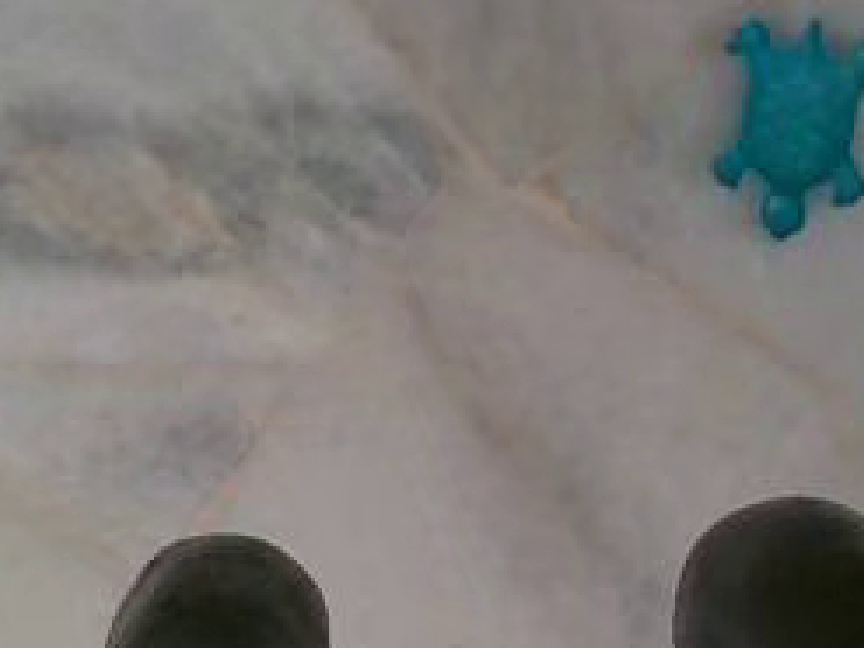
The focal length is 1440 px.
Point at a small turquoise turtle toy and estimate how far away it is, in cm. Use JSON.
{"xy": [799, 120], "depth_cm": 60.7}
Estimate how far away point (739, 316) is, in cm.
61.9
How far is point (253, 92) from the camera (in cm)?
63.9
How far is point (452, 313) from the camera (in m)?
0.632
